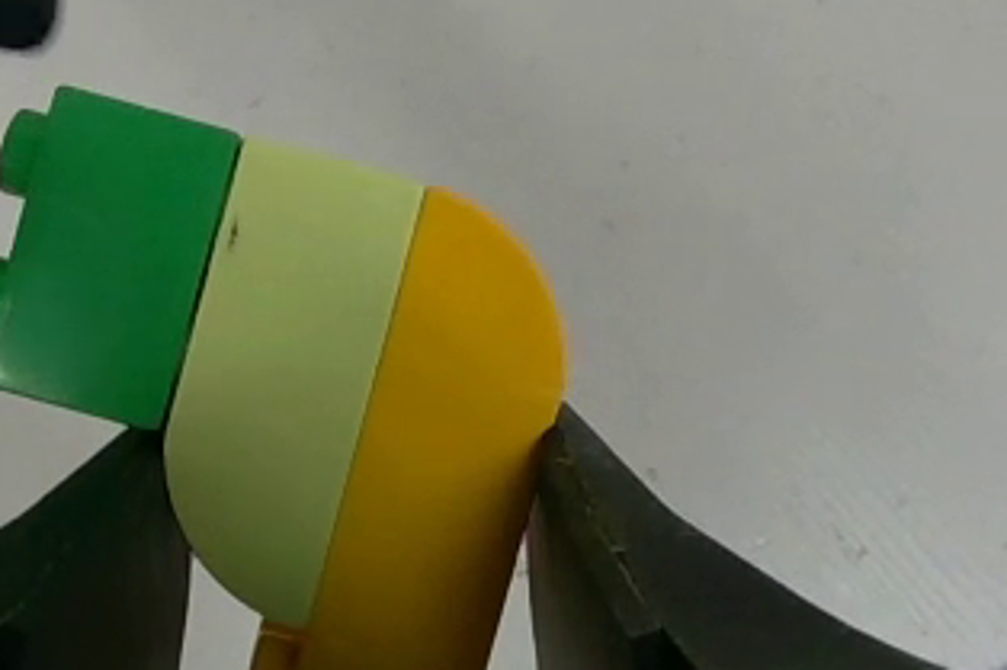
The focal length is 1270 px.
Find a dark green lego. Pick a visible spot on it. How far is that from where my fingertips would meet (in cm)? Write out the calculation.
Where the fingertips would meet: pixel (362, 436), depth ≈ 14.9 cm
Dark green lego: pixel (84, 318), depth ≈ 12.9 cm
Ahead = object depth − fingertip depth = 12.9 − 14.9 = -2.0 cm
Right of the fingertips ≈ -2.8 cm
Down from the fingertips ≈ -1.4 cm
Total distance = √(ahead² + right² + down²) = √((-2.0)² + (-2.8)² + (-1.4)²) = 3.7 cm
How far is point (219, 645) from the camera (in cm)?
34.7
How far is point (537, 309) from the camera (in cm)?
13.2
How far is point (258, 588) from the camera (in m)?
0.130
